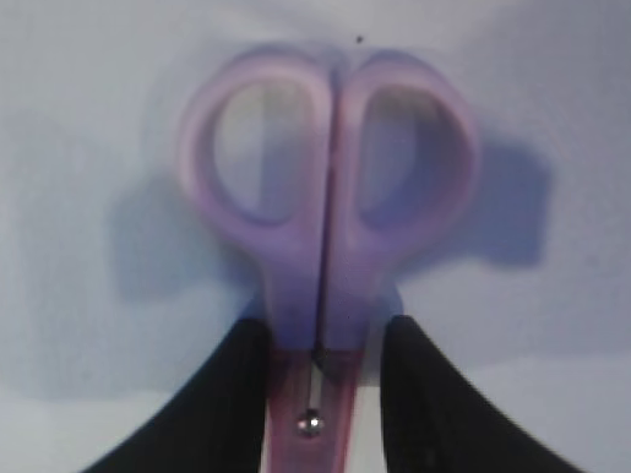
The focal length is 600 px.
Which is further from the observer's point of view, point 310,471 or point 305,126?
point 310,471

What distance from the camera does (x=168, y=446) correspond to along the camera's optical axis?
7.6cm

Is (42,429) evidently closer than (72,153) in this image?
No

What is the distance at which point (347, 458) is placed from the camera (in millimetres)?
135

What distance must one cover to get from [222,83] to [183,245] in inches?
1.23

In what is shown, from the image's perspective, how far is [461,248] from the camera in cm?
11.8

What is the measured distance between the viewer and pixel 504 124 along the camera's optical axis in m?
0.11

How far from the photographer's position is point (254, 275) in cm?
11.6

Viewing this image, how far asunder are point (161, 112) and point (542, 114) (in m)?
0.07

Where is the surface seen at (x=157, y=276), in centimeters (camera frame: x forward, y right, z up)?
(11.4, -3.0, -0.7)

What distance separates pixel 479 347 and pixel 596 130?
0.05 meters

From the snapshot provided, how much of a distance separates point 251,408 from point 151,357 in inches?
1.16

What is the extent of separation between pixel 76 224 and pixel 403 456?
6.9 centimetres

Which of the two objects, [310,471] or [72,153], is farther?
[310,471]

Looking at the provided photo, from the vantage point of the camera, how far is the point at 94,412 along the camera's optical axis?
124 mm

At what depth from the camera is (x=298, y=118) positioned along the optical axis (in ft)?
0.34

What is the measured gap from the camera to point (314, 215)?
10.9cm

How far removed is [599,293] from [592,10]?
5.6 centimetres

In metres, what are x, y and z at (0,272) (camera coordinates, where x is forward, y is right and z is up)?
(0.111, -0.057, -0.006)

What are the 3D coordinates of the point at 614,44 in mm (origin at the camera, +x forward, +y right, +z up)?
(106, 53, 34)

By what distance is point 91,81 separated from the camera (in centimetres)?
10.0
